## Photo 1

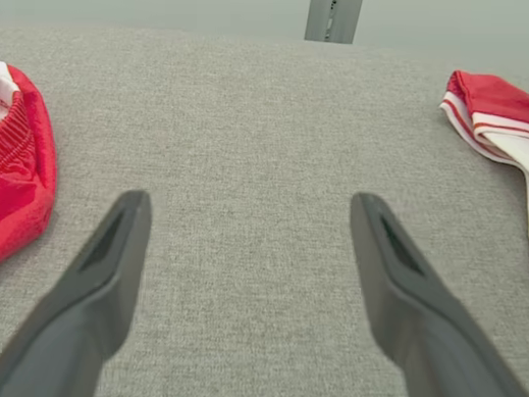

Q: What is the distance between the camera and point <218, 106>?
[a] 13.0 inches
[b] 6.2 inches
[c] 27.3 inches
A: a
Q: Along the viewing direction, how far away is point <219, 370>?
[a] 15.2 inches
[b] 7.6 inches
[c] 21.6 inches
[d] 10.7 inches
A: b
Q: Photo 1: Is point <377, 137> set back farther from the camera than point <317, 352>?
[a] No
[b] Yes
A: b
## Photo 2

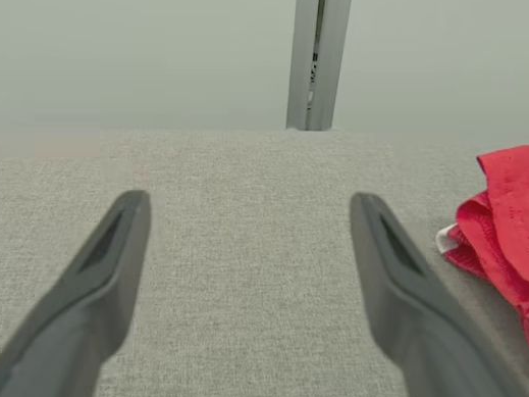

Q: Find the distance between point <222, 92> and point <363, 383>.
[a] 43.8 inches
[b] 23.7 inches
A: b
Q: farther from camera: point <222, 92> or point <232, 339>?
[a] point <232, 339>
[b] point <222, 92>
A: b
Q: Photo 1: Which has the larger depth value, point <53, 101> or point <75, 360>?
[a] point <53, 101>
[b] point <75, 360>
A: a
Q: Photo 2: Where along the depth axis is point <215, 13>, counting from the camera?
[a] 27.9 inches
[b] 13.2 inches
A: a
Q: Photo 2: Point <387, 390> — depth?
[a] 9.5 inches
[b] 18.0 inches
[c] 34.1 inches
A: a
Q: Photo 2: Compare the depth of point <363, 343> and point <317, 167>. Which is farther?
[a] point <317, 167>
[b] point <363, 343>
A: a
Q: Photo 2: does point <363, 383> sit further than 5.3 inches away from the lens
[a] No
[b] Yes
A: b
